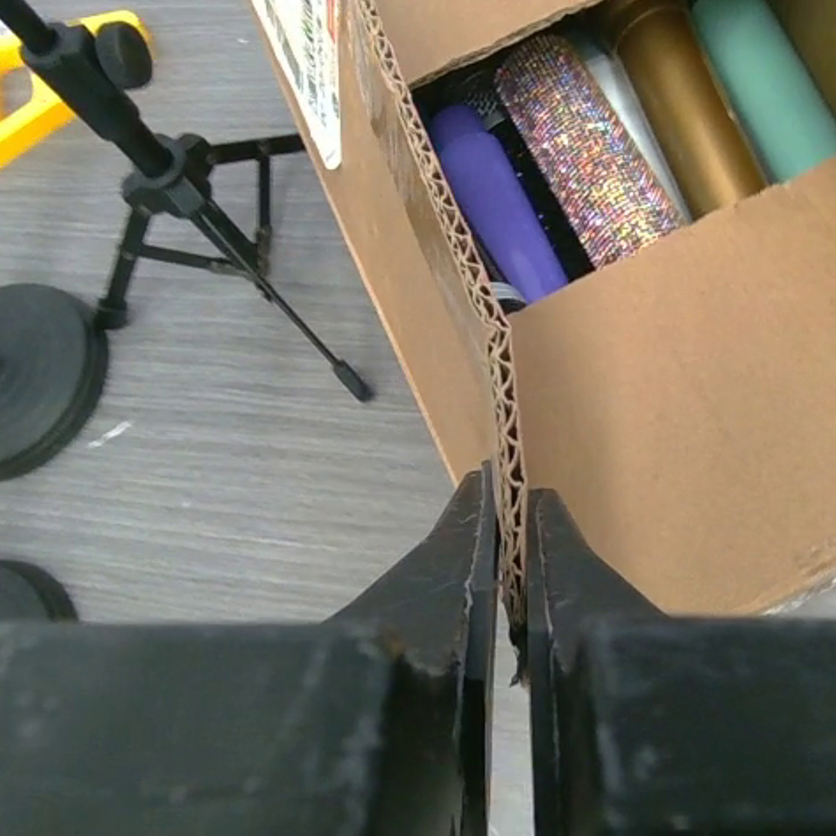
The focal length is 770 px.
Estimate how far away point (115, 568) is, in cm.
36.0
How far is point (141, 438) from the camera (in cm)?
38.2
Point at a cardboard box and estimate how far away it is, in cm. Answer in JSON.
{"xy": [792, 381], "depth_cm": 20.8}
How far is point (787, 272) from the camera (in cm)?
21.7
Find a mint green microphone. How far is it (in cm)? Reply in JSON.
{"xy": [766, 82], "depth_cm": 27.1}
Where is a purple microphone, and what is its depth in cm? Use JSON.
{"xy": [496, 209], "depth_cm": 26.3}
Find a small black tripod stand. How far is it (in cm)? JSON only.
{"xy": [87, 64], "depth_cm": 25.6}
